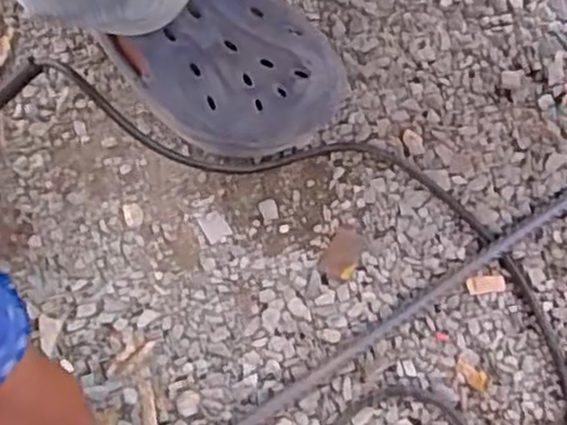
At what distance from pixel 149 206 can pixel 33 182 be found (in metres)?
0.082

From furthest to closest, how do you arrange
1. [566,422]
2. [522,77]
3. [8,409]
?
1. [522,77]
2. [566,422]
3. [8,409]

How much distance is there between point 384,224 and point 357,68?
0.111 metres

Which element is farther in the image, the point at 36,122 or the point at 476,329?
the point at 36,122

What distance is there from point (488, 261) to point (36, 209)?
0.996 feet

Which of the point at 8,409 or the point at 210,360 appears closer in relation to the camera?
the point at 8,409

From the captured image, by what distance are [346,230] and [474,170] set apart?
95mm

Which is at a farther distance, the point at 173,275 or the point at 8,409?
the point at 173,275

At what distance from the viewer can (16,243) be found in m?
0.503

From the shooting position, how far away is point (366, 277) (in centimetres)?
47.0

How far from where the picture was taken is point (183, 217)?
495mm

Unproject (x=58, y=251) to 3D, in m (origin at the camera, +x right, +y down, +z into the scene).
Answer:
(-0.148, 0.026, 0.496)

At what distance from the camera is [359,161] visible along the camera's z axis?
489 mm

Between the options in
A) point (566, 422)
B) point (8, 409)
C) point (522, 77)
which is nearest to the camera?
point (8, 409)

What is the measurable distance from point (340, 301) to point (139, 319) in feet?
0.431

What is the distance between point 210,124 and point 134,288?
0.119m

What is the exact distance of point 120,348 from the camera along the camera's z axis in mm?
475

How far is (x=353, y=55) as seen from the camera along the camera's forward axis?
499mm

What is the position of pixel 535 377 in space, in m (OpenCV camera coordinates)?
(0.158, 0.104, 0.444)

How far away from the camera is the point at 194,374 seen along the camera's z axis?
47.3 cm

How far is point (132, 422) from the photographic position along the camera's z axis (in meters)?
0.469

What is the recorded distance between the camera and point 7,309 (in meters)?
0.392

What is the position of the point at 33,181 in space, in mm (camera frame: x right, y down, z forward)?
(-169, -22, 508)
